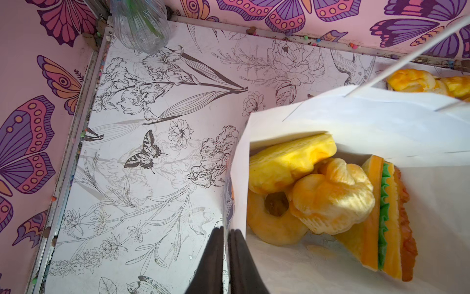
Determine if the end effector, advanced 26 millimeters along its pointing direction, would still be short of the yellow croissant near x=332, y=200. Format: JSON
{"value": true}

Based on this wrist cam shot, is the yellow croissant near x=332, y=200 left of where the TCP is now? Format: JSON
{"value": false}

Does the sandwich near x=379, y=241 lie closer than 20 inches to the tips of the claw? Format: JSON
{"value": true}

